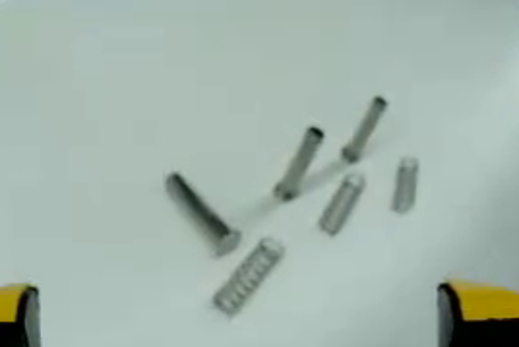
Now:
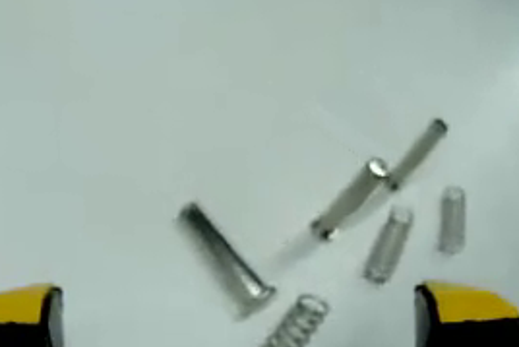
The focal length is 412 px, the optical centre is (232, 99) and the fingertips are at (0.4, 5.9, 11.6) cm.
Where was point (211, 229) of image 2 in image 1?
[189, 191]
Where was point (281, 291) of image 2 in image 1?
[247, 235]
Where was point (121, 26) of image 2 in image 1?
[118, 45]
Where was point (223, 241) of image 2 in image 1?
[199, 200]
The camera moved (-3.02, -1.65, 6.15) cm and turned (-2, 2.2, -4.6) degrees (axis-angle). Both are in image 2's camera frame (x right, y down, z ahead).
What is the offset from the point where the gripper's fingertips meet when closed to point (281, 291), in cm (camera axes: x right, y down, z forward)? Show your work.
Match in image 1: (247, 235)
Lens distortion: too large to triangulate
Estimated depth ≈ 18.0 cm
Right of the camera ≈ 2.3 cm
Down from the camera ≈ 9.2 cm
From the fingertips = (right, down, depth) - fingertips = (2.3, 9.2, 18.0) - (0.4, 5.9, 11.6) = (1.9, 3.3, 6.4) cm
Between the fingers? no
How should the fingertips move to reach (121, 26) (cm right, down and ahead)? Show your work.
Match in image 1: (118, 45)
Lens distortion: small
Without the rotation = (118, 45) rotated by (2, -2.2, 4.6) degrees = (105, 20)
Disparity in x = 105 - 121 = -16 px
Pixels from centre = 105 - 232 = -127 px
Depth = (focal length * move right - pixels from centre * move ahead) / disparity = (412 * (-3.02) - (-127) * 6.15) / (-16) = (-1244.24 - (-781.05)) / (-16) = -463.19 / (-16) = 28.9 cm
Right of the camera ≈ -8.2 cm
Down from the camera ≈ -5.3 cm
From the fingertips = (right, down, depth) - fingertips = (-8.2, -5.3, 28.9) - (0.4, 5.9, 11.6) = (-8.6, -11.2, 17.3) cm
Between the fingers? no
